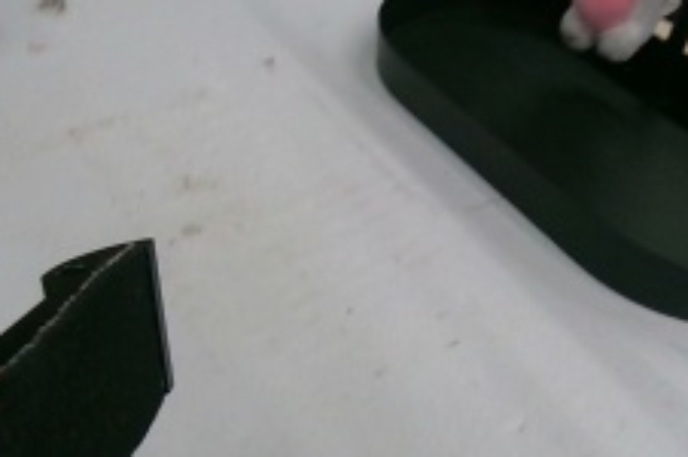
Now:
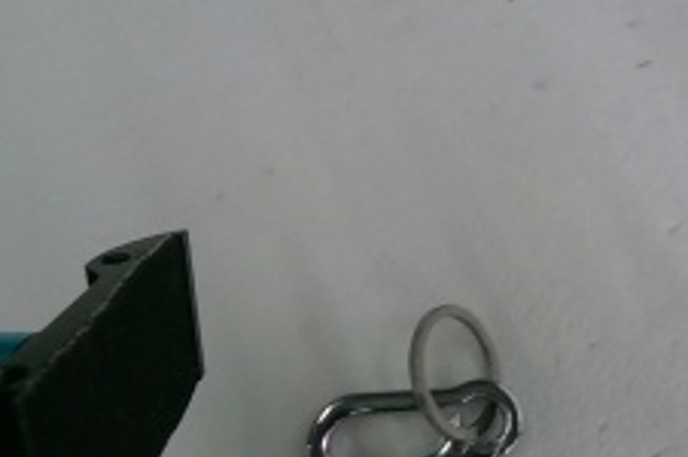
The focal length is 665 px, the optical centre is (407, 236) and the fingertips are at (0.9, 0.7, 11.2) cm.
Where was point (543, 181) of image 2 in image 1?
[391, 447]
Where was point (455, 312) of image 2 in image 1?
out of view
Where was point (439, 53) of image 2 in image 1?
[300, 360]
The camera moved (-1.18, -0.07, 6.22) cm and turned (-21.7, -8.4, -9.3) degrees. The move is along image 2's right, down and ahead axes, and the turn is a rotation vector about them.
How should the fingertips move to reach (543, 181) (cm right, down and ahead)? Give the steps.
Match in image 1: (391, 447)
Lens distortion: small
Corrected for the turn = (391, 447) rotated by (21.7, 8.4, 9.3) degrees = (476, 192)
Parallax in x = 476 - 543 = -67 px
Pixels from centre = 476 - 407 = 69 px
Depth = (focal length * move right - pixels from centre * move ahead) / parallax = (665 * (-1.18) - 69 * 6.22) / (-67) = (-784.7 - 429.18) / (-67) = -1213.88 / (-67) = 18.1 cm
Right of the camera = (x - centre x) * depth / focal length = (543 - 407) * 18.1 / 665 = 3.7 cm
Down from the camera = (y - centre y) * depth / focal length = (181 - 236) * 18.1 / 665 = -1.5 cm
From the fingertips = (right, down, depth) - fingertips = (3.7, -1.5, 18.1) - (0.9, 0.7, 11.2) = (2.8, -2.2, 6.9) cm
Between the fingers? no
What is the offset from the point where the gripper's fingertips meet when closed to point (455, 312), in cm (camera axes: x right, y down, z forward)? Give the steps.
Match in image 1: out of view, so can't triangulate
Estimated depth ~ 16.3 cm
Right of the camera = (x - centre x) * depth / focal length = (455 - 407) * 16.3 / 665 = 1.2 cm
Down from the camera = (y - centre y) * depth / focal length = (312 - 236) * 16.3 / 665 = 1.9 cm
From the fingertips = (right, down, depth) - fingertips = (1.2, 1.9, 16.3) - (0.9, 0.7, 11.2) = (0.3, 1.2, 5.1) cm
Between the fingers? no
